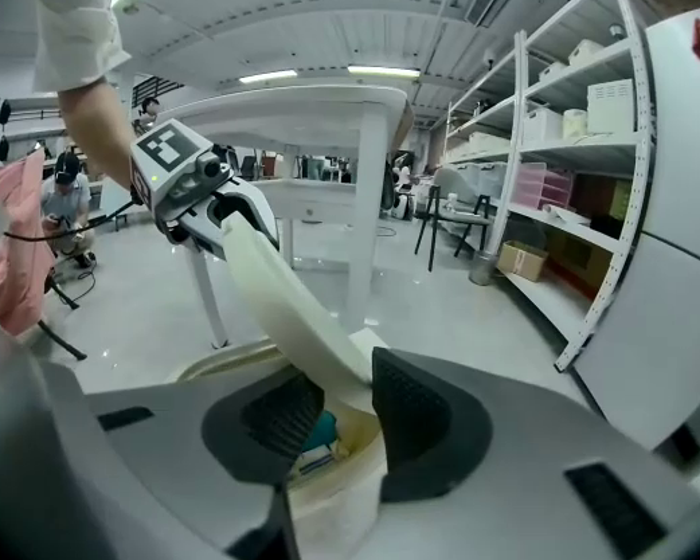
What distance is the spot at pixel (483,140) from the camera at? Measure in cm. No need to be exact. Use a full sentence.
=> Seen from the camera, the spot at pixel (483,140) lies at a depth of 148 cm.
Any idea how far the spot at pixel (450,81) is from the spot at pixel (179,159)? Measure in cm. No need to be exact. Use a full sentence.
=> A string stretched from the spot at pixel (450,81) to the spot at pixel (179,159) would measure 499 cm.
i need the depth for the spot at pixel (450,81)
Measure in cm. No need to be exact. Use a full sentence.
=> Looking through the camera, the spot at pixel (450,81) is about 263 cm away.
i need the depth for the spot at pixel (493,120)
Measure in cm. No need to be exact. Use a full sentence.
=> Looking through the camera, the spot at pixel (493,120) is about 140 cm away.
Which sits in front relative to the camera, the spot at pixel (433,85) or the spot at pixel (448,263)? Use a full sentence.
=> Between the spot at pixel (433,85) and the spot at pixel (448,263), the one that comes first in depth is the spot at pixel (448,263).
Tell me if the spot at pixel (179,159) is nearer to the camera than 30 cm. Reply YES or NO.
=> YES
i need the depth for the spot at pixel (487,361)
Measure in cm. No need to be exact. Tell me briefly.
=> The depth of the spot at pixel (487,361) is 77 cm.
